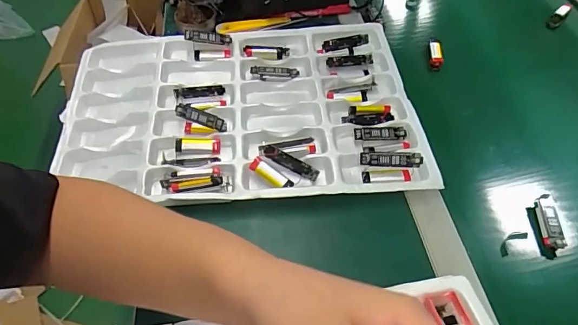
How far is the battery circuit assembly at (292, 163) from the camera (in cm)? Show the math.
Opposite edges: (259, 146), (317, 177)
Physical span ≈ 7.6 cm
Span in the image = √((317 − 259)² + (177 − 146)²) = 66 px
Focal length ≈ 430 px
Depth = focal length × physical span ÷ span in the image = 430 × 7.6 ÷ 66 = 49.5 cm
